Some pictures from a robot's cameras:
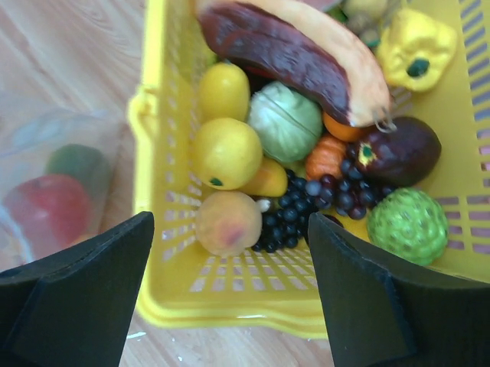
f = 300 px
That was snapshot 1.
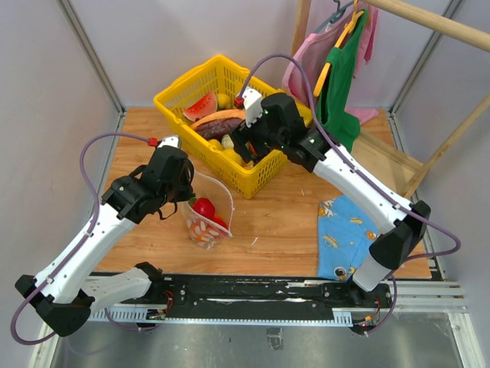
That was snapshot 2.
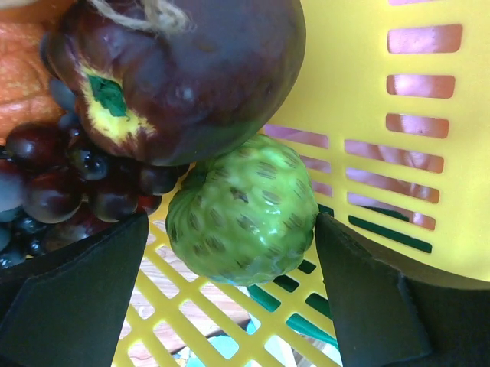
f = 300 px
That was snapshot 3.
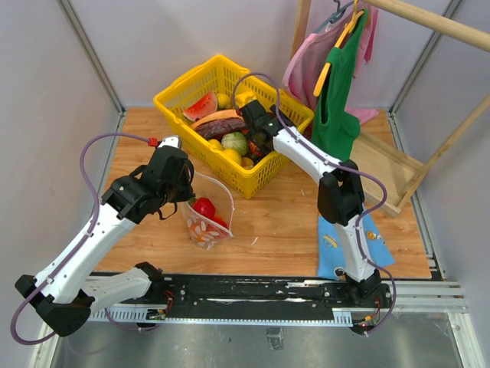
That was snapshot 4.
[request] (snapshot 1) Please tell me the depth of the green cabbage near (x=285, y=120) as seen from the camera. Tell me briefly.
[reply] The green cabbage near (x=285, y=120) sits 33.9 centimetres from the camera.
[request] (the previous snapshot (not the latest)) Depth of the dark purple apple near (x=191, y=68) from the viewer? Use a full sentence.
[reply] The dark purple apple near (x=191, y=68) has a depth from the camera of 7.6 centimetres.
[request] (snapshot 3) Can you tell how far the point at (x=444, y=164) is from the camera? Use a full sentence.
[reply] The point at (x=444, y=164) appears at a camera distance of 11.5 centimetres.
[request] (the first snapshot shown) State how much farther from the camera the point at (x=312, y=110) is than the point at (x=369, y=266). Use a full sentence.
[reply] From the camera, the point at (x=312, y=110) is more distant than the point at (x=369, y=266) by 26.4 centimetres.
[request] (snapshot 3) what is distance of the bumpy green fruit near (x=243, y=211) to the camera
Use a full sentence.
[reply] The bumpy green fruit near (x=243, y=211) sits 11.7 centimetres from the camera.
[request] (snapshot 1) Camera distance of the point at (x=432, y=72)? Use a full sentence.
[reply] From where the picture was taken, the point at (x=432, y=72) is about 30.9 centimetres away.
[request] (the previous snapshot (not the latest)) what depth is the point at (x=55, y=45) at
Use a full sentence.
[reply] The point at (x=55, y=45) has a depth from the camera of 8.5 centimetres.
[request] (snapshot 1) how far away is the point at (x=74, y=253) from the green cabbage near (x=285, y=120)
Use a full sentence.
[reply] Between the green cabbage near (x=285, y=120) and the point at (x=74, y=253), the distance is 28.2 centimetres.
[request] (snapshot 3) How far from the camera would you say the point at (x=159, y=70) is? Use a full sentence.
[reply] In camera coordinates, the point at (x=159, y=70) has a depth of 7.5 centimetres.
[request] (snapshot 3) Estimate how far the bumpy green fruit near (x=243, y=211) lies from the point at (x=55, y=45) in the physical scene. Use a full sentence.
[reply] From the point at (x=55, y=45) to the bumpy green fruit near (x=243, y=211) it is 8.1 centimetres.
